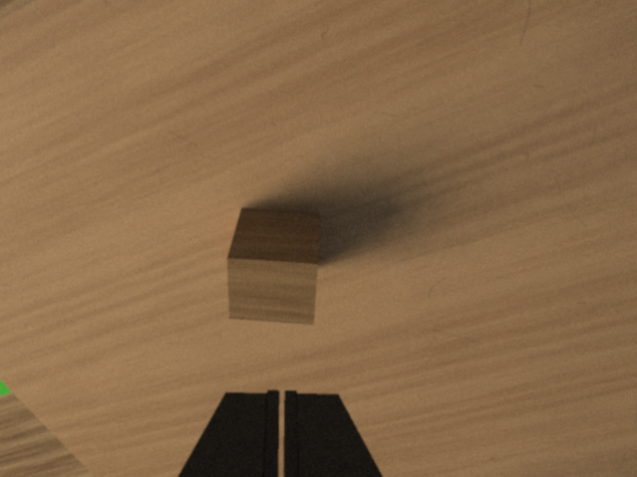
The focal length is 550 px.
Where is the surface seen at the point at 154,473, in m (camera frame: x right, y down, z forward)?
(-0.069, 0.099, 0.228)

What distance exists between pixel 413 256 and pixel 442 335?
3.3cm

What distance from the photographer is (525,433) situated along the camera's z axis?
206 mm

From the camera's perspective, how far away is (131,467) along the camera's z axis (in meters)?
0.226

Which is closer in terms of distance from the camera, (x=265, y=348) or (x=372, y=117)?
(x=372, y=117)

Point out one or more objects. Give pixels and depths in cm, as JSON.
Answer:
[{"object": "block", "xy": [274, 266], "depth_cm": 13.7}]

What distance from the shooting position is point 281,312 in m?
0.145

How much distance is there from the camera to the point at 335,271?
0.169 meters

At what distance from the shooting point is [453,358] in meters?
0.187

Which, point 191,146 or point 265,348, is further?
point 265,348

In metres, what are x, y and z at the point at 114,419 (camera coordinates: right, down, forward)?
(-0.080, 0.071, 0.210)

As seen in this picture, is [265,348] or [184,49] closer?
[184,49]

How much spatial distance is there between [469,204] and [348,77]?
4.9cm

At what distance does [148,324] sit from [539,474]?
0.521ft

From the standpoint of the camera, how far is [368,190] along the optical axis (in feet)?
0.505

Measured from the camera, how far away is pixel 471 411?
0.659ft

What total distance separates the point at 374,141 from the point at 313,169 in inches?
0.70

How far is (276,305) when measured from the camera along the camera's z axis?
0.144 meters
